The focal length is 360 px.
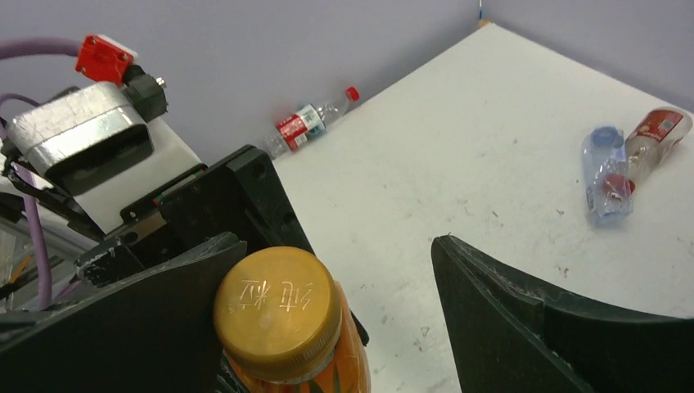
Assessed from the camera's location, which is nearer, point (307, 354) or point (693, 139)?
point (307, 354)

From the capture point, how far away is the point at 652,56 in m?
0.57

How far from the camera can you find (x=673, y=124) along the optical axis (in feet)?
1.61

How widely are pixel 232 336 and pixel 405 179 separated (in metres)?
0.57

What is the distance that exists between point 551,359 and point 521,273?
0.03 meters

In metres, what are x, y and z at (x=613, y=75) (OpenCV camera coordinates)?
(0.498, -0.222, 0.649)

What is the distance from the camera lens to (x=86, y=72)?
0.15 metres

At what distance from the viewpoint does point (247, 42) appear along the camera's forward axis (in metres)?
0.63

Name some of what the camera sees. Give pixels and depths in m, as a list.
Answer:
- gold cap (278,309): 0.099 m

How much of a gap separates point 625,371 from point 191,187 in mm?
179

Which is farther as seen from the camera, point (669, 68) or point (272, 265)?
point (669, 68)

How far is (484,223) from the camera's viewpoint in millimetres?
558

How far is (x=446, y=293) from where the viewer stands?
0.434ft

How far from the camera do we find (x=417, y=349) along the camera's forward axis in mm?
483

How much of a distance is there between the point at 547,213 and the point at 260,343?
0.56 m

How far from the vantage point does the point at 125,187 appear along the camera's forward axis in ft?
0.58

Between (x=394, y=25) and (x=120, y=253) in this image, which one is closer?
(x=120, y=253)

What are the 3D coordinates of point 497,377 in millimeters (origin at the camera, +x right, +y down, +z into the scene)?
(39, 46, 89)
